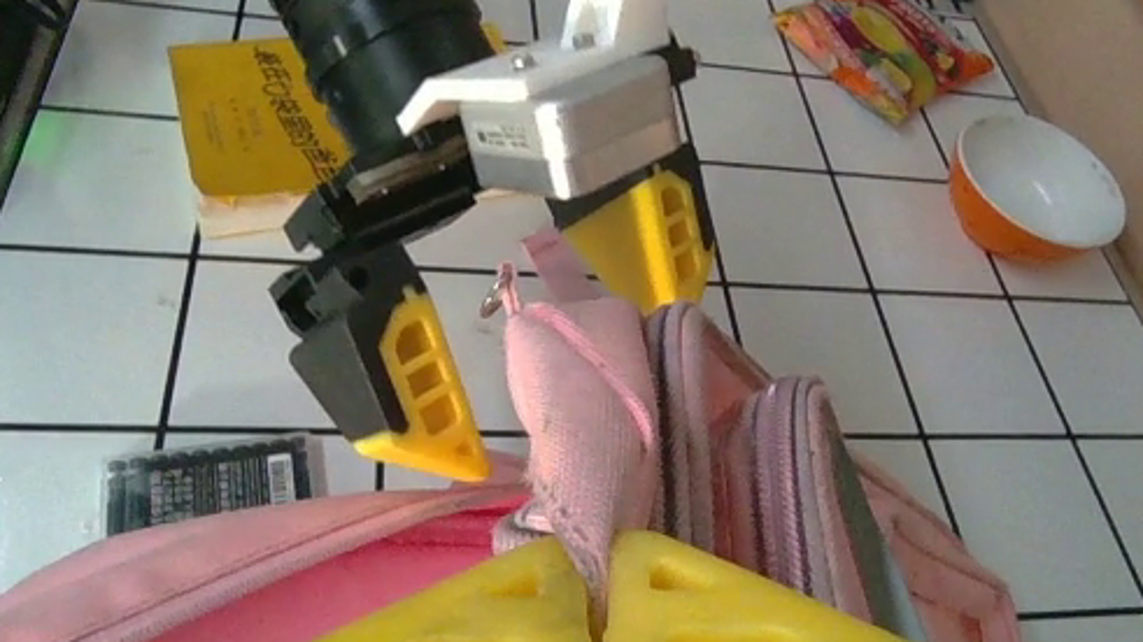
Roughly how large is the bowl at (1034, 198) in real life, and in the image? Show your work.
Actual size ≈ 11.2 cm
Edges: (950, 189), (1118, 189)
Size in the image = 1118 - 950 = 168 px
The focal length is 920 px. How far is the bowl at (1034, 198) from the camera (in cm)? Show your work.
Depth = focal length * actual size / size in the image = 920 * 11.2 / 168 = 61.3 cm
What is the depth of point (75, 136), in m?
0.51
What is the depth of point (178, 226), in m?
0.49
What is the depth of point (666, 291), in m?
0.31
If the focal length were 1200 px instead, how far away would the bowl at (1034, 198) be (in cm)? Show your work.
Depth = focal length * actual size / size in the image = 1200 * 11.2 / 168 = 80.0 cm
